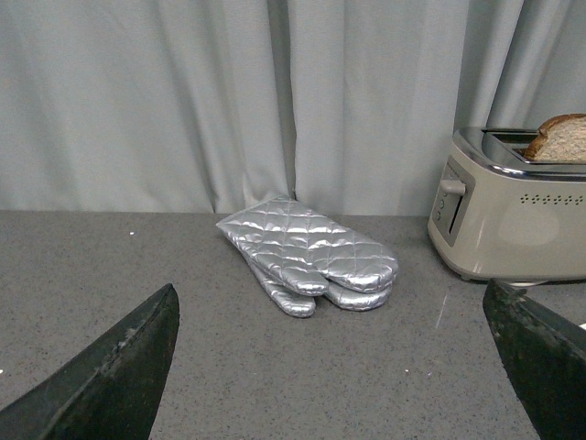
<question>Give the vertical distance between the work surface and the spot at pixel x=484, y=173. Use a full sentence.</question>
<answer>The spot at pixel x=484, y=173 is 174 mm above the work surface.</answer>
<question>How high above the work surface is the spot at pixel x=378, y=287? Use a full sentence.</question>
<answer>Relative to the work surface, the height of the spot at pixel x=378, y=287 is 34 mm.</answer>
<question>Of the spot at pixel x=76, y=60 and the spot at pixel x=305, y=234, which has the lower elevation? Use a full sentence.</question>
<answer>The one that's lower is the spot at pixel x=305, y=234.</answer>
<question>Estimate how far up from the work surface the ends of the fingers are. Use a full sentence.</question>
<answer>To bring its tips level with the work surface, the hand must descend 280 mm.</answer>
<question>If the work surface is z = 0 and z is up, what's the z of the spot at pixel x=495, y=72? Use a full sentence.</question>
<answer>Measured up from the work surface, the spot at pixel x=495, y=72 is at 266 mm.</answer>
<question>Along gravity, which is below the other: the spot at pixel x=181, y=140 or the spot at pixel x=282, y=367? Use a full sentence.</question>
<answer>Of the spot at pixel x=181, y=140 and the spot at pixel x=282, y=367, the spot at pixel x=282, y=367 is lower.</answer>
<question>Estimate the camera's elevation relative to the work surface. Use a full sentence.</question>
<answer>The lens's height over the work surface is 348 mm.</answer>
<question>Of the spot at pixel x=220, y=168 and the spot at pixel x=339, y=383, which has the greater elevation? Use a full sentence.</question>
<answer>Of the spot at pixel x=220, y=168 and the spot at pixel x=339, y=383, the spot at pixel x=220, y=168 is higher.</answer>
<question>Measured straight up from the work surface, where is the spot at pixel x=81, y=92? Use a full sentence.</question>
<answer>Relative to the work surface, the height of the spot at pixel x=81, y=92 is 220 mm.</answer>
